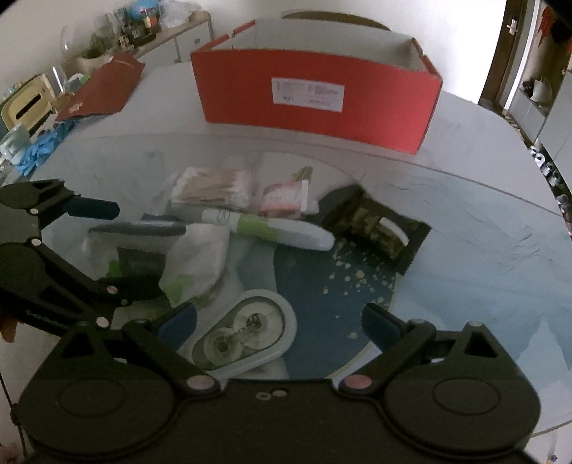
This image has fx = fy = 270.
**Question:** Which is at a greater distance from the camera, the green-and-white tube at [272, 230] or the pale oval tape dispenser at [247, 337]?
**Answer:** green-and-white tube

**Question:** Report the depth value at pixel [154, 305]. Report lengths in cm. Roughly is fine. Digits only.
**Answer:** 19

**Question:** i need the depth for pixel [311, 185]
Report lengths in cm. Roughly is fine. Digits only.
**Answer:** 26

